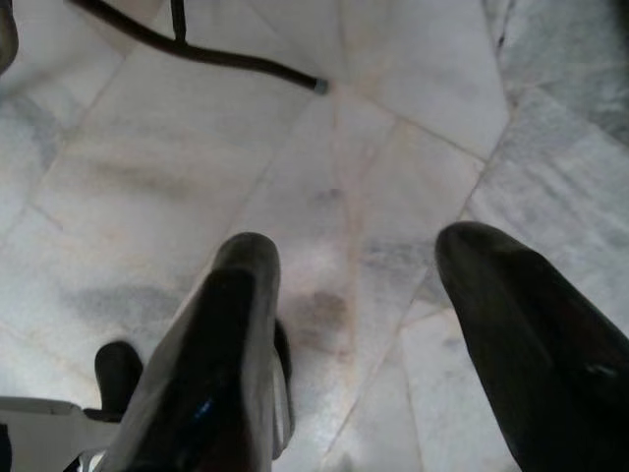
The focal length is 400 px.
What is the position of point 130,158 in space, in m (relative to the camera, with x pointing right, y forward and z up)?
(-0.316, 0.671, 0.122)

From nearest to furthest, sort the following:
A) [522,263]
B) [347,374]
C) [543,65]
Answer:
[522,263]
[347,374]
[543,65]

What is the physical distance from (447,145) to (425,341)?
1.067 ft

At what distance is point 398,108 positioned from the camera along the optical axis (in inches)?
26.65

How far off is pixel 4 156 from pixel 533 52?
93.3cm

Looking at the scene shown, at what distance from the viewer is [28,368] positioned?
63.3 centimetres

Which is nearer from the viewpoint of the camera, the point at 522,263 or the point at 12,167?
the point at 522,263

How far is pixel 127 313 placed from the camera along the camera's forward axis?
2.093ft

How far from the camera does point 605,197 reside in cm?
65.9

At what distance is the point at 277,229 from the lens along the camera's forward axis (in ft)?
2.14

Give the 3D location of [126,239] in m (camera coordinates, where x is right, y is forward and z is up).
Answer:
(-0.314, 0.653, -0.014)

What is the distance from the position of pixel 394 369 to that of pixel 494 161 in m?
0.38

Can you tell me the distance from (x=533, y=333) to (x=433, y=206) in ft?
2.01

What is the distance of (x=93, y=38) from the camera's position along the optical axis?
70.0cm

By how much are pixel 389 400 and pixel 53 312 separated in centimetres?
55.7

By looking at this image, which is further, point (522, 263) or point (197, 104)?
point (197, 104)

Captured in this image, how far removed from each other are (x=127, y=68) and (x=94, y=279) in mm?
368

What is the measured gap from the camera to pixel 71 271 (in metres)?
0.65

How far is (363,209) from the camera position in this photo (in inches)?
25.72

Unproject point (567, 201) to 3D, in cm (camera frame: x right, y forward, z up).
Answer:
(41.6, 65.9, 4.9)

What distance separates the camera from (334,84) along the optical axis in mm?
684

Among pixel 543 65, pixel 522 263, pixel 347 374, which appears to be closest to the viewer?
pixel 522 263

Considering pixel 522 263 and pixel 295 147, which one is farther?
pixel 295 147
